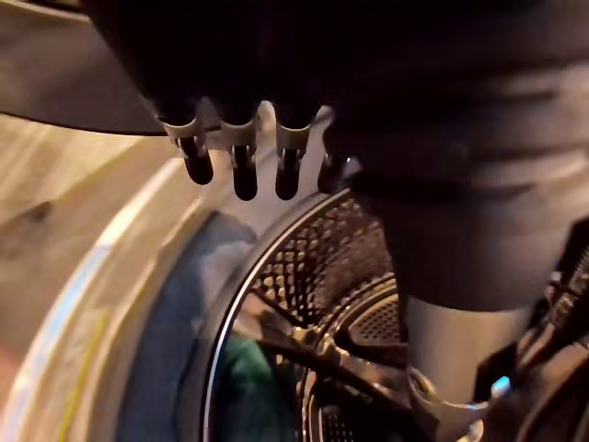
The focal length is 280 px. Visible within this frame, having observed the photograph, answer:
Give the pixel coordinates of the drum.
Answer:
(341,275)

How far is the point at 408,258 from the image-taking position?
75 millimetres

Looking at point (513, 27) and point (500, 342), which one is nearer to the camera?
point (513, 27)

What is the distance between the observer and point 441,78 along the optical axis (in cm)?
5.1

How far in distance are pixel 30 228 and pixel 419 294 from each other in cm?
40.1

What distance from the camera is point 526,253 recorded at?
0.06 m

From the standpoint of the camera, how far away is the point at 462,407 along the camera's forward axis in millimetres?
102

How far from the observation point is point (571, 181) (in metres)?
0.05

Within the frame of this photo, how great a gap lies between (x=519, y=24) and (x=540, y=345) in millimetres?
219

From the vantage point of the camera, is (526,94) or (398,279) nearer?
(526,94)

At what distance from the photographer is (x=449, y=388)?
0.10 meters

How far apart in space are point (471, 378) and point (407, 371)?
0.02m

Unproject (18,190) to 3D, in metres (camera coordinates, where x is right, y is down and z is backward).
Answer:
(-0.307, -0.043, -0.301)

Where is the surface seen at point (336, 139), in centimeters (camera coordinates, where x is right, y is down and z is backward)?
(0.9, -2.3, -7.2)

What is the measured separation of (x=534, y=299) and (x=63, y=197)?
435mm

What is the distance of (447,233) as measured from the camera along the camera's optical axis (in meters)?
0.06

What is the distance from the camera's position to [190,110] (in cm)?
9.5

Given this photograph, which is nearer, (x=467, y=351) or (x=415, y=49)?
(x=415, y=49)
